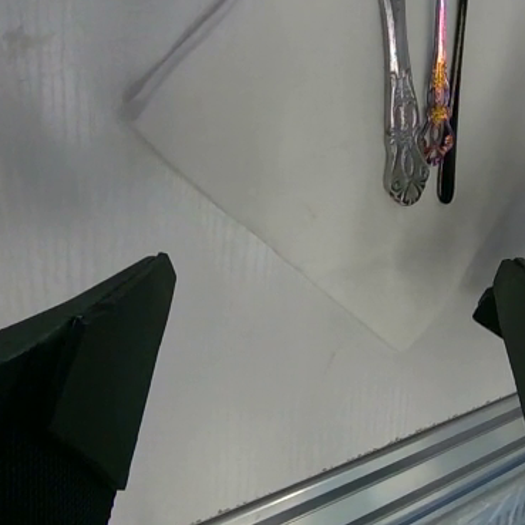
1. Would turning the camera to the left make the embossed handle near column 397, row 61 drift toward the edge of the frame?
yes
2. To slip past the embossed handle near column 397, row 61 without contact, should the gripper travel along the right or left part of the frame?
left
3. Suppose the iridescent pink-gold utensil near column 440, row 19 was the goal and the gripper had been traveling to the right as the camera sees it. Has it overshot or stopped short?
stopped short
